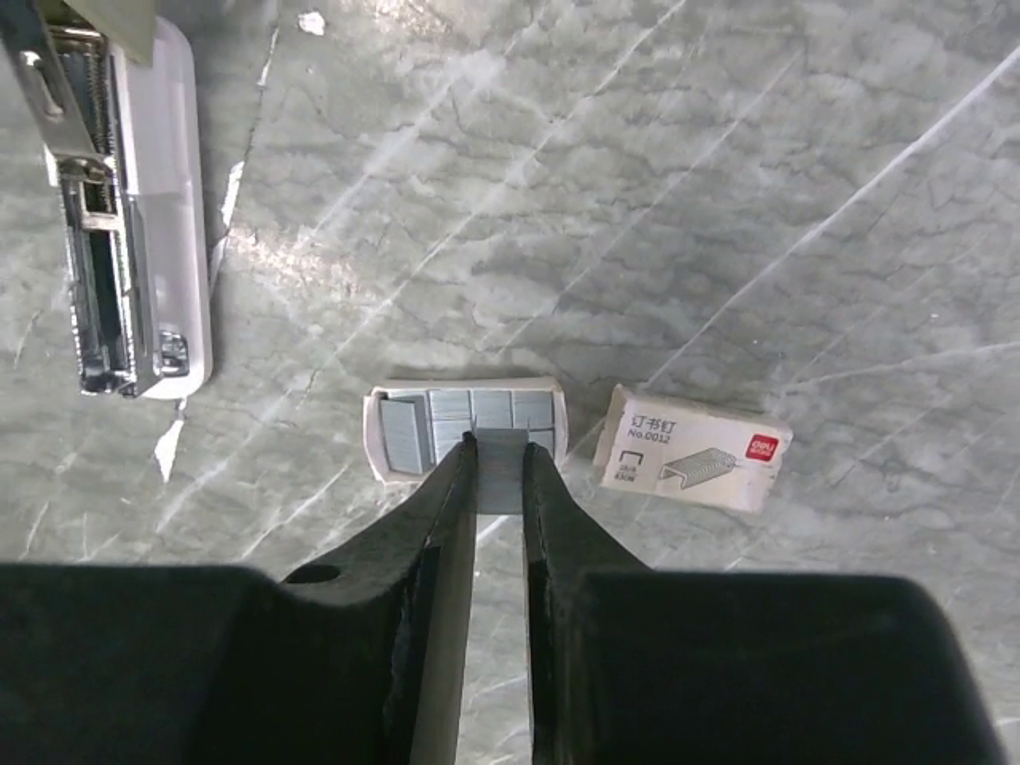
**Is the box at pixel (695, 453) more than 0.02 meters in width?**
yes

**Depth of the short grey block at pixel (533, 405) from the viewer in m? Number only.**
0.192

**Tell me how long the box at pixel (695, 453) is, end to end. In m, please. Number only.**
0.056

